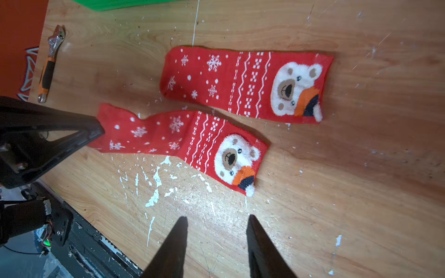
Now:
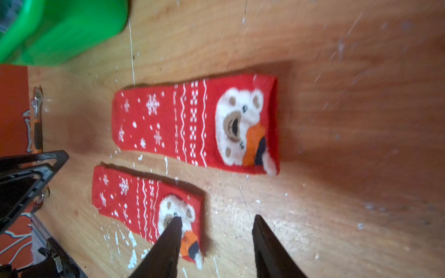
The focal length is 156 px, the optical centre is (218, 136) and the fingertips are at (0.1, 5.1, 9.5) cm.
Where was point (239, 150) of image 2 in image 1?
[290, 106]
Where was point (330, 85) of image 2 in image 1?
[362, 73]
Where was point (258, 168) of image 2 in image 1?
[305, 118]
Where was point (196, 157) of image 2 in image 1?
[250, 108]
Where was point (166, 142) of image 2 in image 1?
[221, 95]
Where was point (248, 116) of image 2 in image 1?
[302, 83]
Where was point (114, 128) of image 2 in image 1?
[163, 78]
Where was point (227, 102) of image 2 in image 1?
[286, 71]
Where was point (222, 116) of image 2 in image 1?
[279, 81]
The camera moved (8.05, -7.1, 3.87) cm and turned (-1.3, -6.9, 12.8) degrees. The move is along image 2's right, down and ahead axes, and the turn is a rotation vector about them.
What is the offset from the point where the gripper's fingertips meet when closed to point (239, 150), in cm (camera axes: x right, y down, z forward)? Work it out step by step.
Match in image 1: (290, 106)
Lens distortion: small
Without the rotation = (290, 106) rotated by (1.3, 6.9, -12.8) degrees = (305, 82)
Disparity in y = 82 - 150 = -68 px
Pixels from centre = 82 - 136 = -54 px
Depth = (focal length × move down - pixels from centre × move ahead) / disparity = (156 × (-7.1) - (-54) × 3.87) / (-68) = (-1107.6 - (-208.98)) / (-68) = -898.62 / (-68) = 13.2 cm
Right of the camera = (x - centre x) × depth / focal length = (239 - 218) × 13.2 / 156 = 1.8 cm
Down from the camera = (y - centre y) × depth / focal length = (150 - 136) × 13.2 / 156 = 1.2 cm
Offset = (right, down, depth) - fingertips = (1.8, 1.2, 13.2) - (0.1, 5.1, 9.5) = (1.7, -3.9, 3.7) cm
Between the fingers? no
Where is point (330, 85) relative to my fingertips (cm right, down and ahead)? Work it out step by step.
Match in image 1: (362, 73)
Lens distortion: small
Without the rotation = (362, 73) rotated by (1.3, 6.9, -12.8) degrees = (382, 23)
Disparity in y = 23 - 85 = -62 px
Pixels from centre = 23 - 136 = -113 px
Depth = (focal length × move down - pixels from centre × move ahead) / disparity = (156 × (-7.1) - (-113) × 3.87) / (-62) = (-1107.6 - (-437.31)) / (-62) = -670.29 / (-62) = 10.8 cm
Right of the camera ≈ 7.8 cm
Down from the camera ≈ -3.3 cm
Offset = (right, down, depth) - fingertips = (7.8, -3.3, 10.8) - (0.1, 5.1, 9.5) = (7.7, -8.4, 1.3) cm
Between the fingers? no
